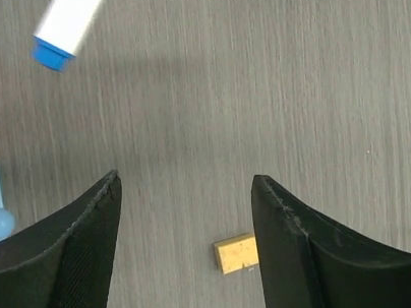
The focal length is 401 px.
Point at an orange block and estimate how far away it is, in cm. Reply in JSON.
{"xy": [236, 254], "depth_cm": 30.3}
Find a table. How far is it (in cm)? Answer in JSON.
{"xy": [280, 40], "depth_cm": 32.4}
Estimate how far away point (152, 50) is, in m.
0.296
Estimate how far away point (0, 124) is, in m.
0.269
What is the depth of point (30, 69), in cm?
27.3
